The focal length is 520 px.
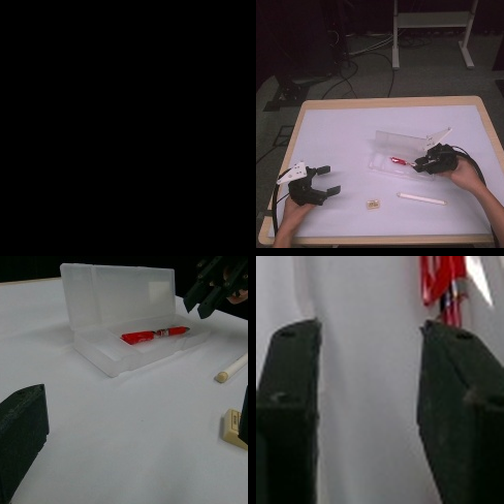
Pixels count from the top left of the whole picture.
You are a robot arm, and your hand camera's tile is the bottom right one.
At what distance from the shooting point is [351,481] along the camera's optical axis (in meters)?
0.152

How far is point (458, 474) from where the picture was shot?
81 mm

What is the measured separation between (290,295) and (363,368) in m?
0.036

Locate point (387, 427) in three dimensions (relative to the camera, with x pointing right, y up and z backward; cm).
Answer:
(0.2, -1.4, -15.8)

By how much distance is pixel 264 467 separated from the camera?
0.214ft

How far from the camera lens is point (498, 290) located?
174 mm

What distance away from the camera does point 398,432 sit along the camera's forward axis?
0.517 feet

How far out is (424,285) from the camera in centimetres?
16.8

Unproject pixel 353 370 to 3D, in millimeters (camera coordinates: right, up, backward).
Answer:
(-8, 3, -163)

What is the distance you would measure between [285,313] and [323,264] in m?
0.023

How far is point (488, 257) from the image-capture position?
17.8 centimetres

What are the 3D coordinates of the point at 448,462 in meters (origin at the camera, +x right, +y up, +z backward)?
(0.011, -0.013, -0.086)

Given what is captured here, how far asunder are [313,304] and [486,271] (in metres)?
0.060

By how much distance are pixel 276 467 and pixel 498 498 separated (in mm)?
32

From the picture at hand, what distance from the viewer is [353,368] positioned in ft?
0.535

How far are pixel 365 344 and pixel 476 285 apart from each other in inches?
1.70

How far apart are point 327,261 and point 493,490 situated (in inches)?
4.62

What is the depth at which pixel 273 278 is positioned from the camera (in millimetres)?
172
